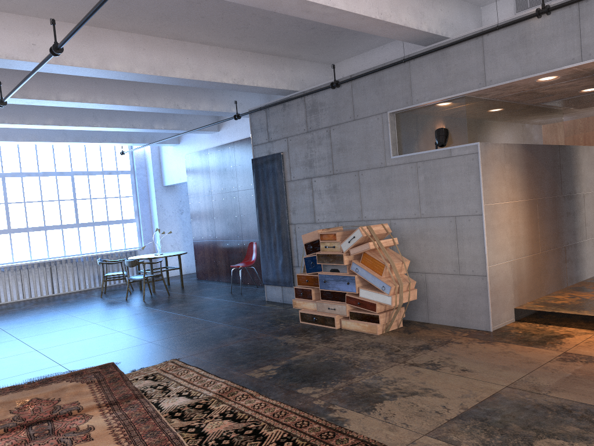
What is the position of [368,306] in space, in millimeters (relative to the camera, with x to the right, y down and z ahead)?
(603, 878, 6214)

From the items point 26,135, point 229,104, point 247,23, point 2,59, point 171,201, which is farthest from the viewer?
point 171,201

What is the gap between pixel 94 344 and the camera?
690cm

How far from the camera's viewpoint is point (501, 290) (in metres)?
6.01

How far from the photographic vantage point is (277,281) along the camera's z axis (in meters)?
8.75

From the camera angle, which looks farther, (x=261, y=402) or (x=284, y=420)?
(x=261, y=402)

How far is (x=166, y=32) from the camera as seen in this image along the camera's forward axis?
6.59m

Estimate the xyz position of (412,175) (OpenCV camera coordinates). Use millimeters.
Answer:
(1178, -742, 6453)

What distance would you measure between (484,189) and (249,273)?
6013mm

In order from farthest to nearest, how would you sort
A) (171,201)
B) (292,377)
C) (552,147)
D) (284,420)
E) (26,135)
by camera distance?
1. (171,201)
2. (26,135)
3. (552,147)
4. (292,377)
5. (284,420)

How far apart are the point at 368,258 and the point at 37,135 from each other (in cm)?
849

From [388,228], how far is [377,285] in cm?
79

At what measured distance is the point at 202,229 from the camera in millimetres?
12626

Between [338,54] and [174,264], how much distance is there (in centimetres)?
833

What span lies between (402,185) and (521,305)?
6.80 feet

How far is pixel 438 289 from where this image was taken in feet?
20.8

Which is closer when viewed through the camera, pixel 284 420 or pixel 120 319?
pixel 284 420

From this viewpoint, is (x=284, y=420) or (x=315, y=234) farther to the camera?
(x=315, y=234)

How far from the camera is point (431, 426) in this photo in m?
3.57

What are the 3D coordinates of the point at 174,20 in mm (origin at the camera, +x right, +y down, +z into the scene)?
(-1737, -2578, 6189)

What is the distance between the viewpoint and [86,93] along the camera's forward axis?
7.87 meters

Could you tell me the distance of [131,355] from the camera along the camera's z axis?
6.16m

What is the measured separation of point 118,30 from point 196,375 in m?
4.32
